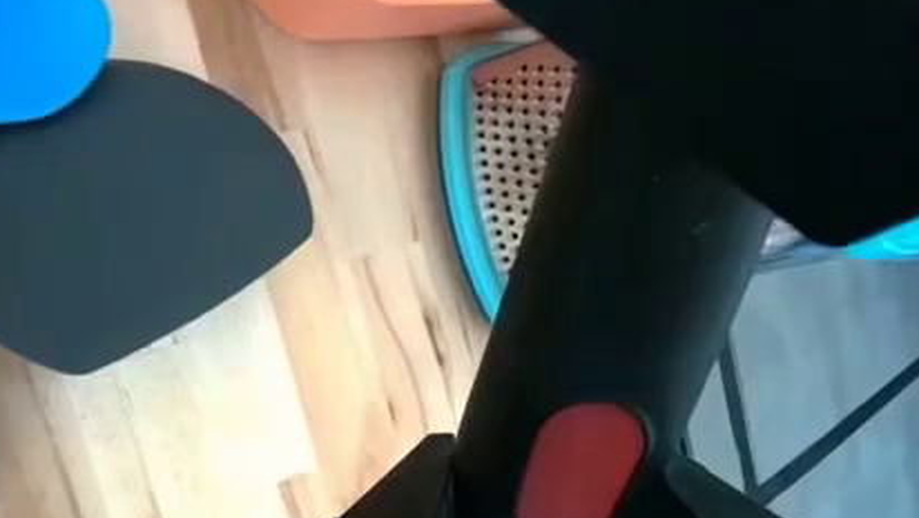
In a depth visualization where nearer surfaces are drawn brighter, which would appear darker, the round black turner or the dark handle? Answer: the round black turner
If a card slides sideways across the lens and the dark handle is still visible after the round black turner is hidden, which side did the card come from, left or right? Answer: left
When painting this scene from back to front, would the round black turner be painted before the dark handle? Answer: yes
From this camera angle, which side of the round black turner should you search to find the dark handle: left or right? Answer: right
